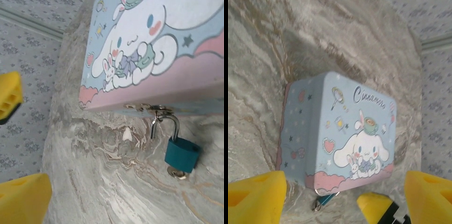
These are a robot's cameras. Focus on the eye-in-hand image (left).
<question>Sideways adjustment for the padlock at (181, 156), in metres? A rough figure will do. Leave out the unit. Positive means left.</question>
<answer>-0.03</answer>
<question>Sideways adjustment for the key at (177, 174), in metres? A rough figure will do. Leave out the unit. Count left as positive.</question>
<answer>-0.03</answer>
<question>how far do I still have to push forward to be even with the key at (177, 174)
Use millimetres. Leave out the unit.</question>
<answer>50</answer>
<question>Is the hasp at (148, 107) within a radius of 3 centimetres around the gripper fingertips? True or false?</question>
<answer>False</answer>
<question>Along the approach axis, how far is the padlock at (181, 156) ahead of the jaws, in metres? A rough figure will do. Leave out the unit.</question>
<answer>0.04</answer>
